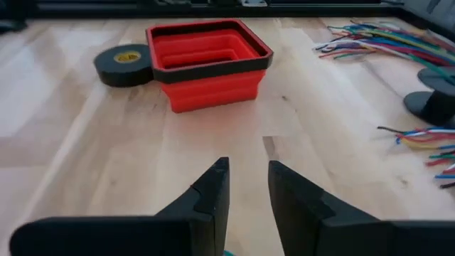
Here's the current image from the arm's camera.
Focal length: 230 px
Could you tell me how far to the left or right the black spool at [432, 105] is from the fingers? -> Right 7.5 inches.
